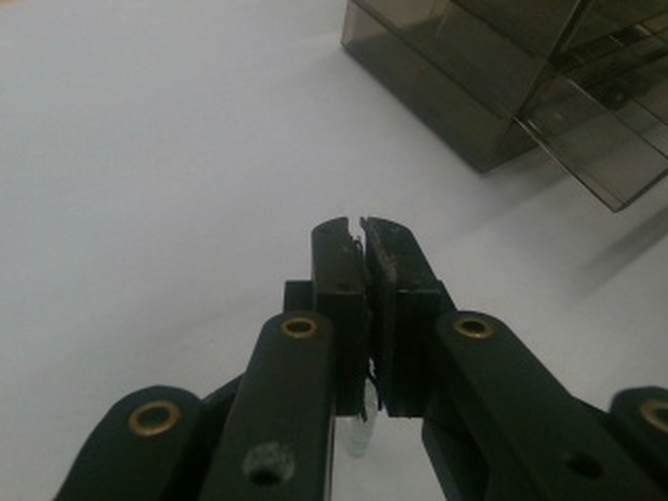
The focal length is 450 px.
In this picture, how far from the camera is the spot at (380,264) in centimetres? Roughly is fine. I'd say 9 cm.
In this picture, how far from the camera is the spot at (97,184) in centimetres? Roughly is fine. I'd say 22 cm.
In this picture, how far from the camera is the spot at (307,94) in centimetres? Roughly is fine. I'd say 28 cm.
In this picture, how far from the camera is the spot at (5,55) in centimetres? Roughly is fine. I'd say 26 cm.
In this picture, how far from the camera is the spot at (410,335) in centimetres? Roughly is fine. I'd say 8 cm.
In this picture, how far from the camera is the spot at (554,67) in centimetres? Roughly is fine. I'd say 21 cm.
